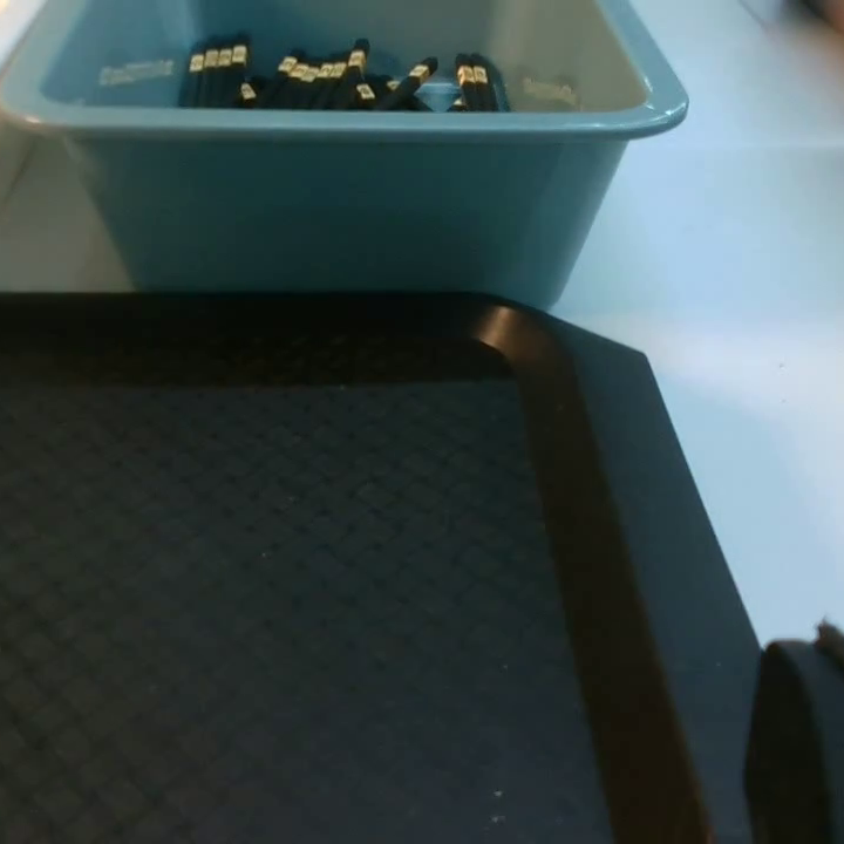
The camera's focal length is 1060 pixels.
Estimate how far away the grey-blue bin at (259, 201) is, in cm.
34.4
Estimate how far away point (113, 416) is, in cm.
35.5
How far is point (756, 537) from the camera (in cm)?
32.1
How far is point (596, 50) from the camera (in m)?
0.423
